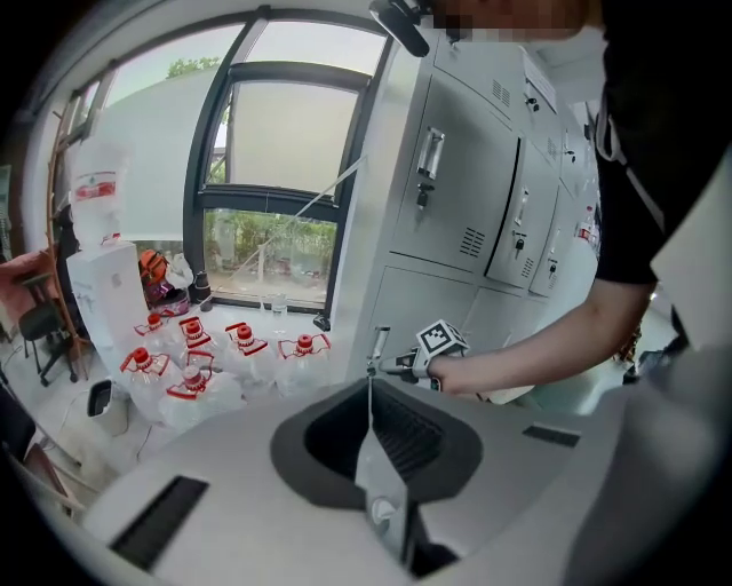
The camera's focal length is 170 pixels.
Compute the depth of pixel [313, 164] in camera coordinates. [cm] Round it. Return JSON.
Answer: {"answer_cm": 81}
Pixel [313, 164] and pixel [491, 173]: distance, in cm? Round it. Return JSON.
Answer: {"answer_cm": 89}
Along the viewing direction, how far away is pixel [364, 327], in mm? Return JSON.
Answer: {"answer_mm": 404}
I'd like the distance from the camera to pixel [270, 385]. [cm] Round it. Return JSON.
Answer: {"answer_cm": 65}
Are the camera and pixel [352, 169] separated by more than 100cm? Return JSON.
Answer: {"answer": false}
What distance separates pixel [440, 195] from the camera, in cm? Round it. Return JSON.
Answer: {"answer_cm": 31}
